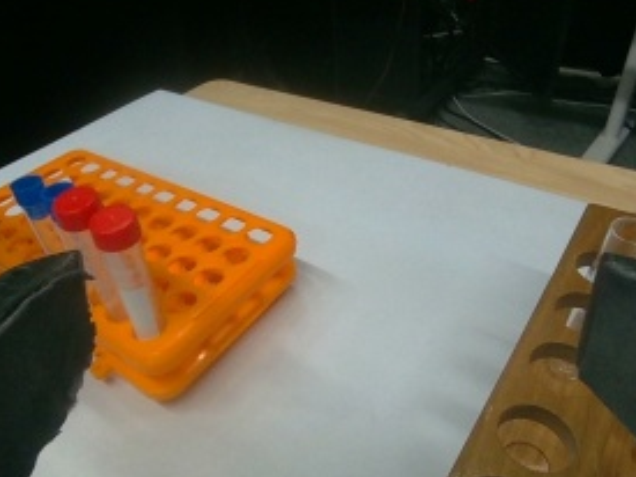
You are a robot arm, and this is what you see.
Prompt: Work out how far the wood rack seen at (542, 417) is from the camera's viewpoint.
[1] 2 centimetres
[2] 9 centimetres
[3] 17 centimetres
[4] 5 centimetres
Response: 3

Prompt: What's the camera depth reading for the point at (158, 63)?
[1] 33 centimetres
[2] 142 centimetres
[3] 296 centimetres
[4] 68 centimetres
Response: 2

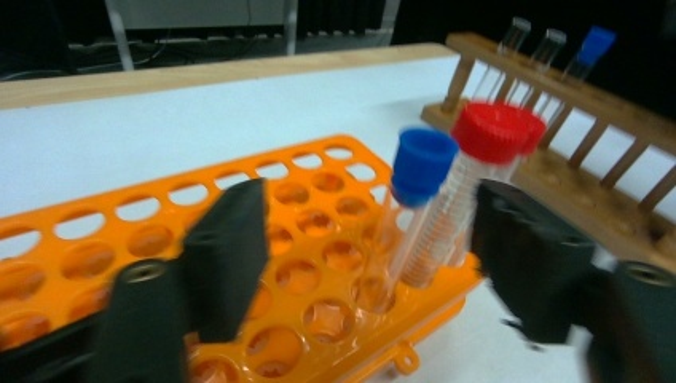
Prompt: Work out how far the blue-capped tube seen at (418, 168) is from the camera's viewpoint.
[1] 19 centimetres
[2] 10 centimetres
Response: 2

Prompt: What's the camera depth reading for the point at (195, 288)?
[1] 3 centimetres
[2] 2 centimetres
[3] 7 centimetres
[4] 4 centimetres
Response: 3

